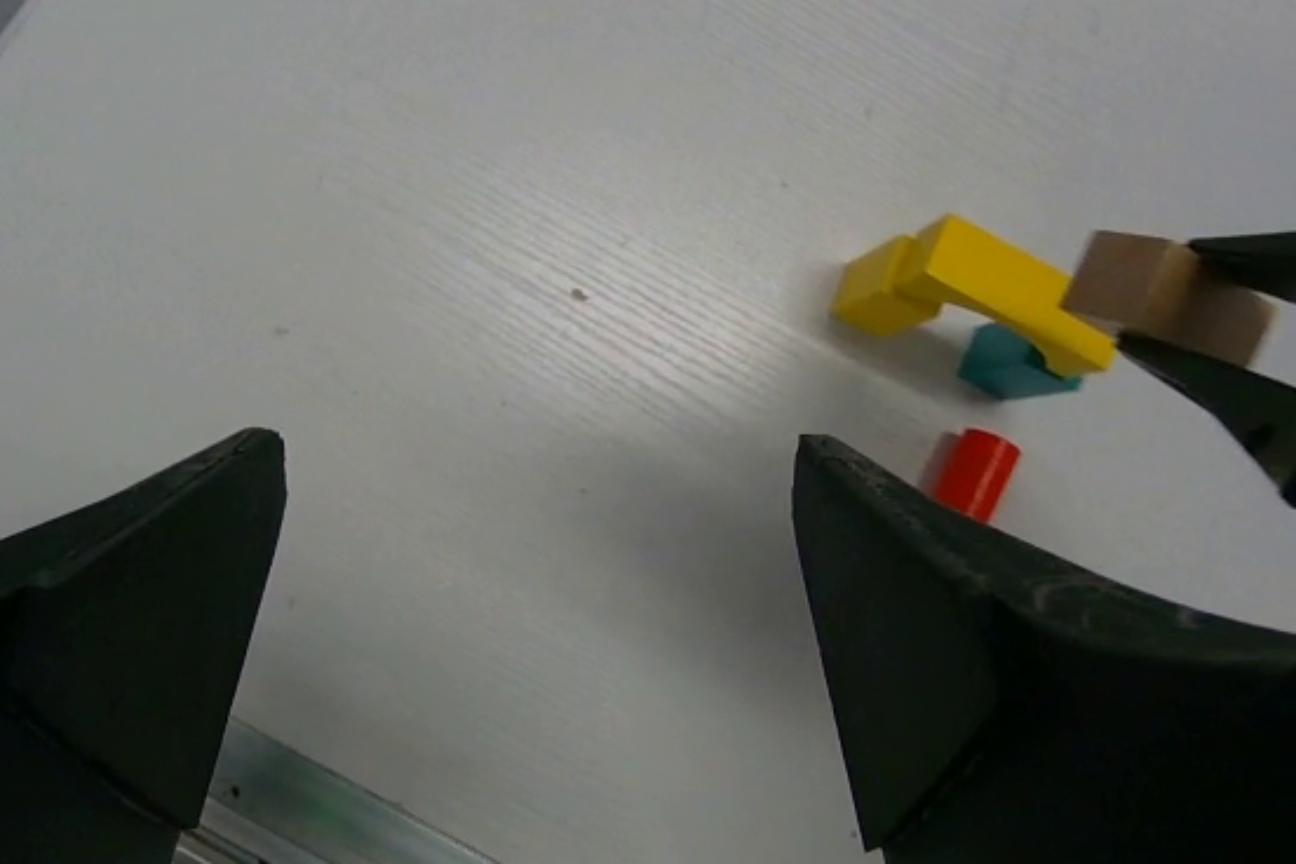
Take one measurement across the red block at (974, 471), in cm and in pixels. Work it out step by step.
True size ≈ 2.4 cm
Edge pixels: (948, 459), (1005, 487)
Size in pixels = √((1005 - 948)² + (487 - 459)²) = 64 px
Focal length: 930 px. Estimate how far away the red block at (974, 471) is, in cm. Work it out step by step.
Distance from the camera = focal length · true size / size in pixels = 930 · 2.4 / 64 = 34.9 cm
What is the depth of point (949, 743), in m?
0.086
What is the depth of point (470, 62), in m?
0.388
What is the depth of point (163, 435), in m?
0.356
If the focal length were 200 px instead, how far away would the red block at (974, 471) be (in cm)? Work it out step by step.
Distance from the camera = focal length · true size / size in pixels = 200 · 2.4 / 64 = 7.5 cm
